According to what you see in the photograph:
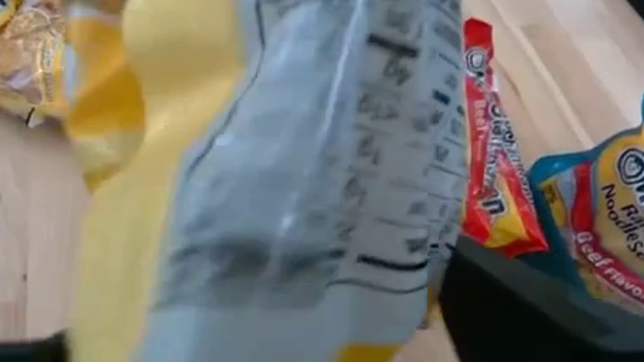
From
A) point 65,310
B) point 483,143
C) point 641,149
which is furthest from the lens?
point 65,310

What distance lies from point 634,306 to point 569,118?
21.5 centimetres

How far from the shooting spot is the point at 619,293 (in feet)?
0.886

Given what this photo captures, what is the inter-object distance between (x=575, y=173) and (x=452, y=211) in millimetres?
253

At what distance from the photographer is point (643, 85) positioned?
459 mm

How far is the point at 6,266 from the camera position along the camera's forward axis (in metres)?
0.305

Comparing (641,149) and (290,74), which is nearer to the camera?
(290,74)

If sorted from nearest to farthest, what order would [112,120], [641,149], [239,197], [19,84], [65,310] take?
[239,197], [112,120], [641,149], [65,310], [19,84]

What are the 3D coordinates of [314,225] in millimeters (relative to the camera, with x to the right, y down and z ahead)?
(-1, 6, 65)

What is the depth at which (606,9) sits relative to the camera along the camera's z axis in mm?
508

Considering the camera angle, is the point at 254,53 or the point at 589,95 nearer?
the point at 254,53

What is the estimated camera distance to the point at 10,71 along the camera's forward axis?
334mm

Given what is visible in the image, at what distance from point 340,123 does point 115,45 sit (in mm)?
54

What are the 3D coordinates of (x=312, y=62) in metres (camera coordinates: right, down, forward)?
(-0.001, -0.017, 0.064)

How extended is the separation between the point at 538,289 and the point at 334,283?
0.036 meters

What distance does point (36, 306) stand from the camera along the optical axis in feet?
0.970

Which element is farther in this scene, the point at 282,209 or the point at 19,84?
the point at 19,84

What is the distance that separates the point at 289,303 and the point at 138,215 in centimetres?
2.5

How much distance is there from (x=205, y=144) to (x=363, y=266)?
0.030m

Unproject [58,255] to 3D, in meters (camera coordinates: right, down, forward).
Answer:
(-0.185, 0.052, 0.312)

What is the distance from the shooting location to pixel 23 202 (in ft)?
1.073

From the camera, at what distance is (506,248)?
27.0 centimetres

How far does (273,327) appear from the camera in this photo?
2.46 inches
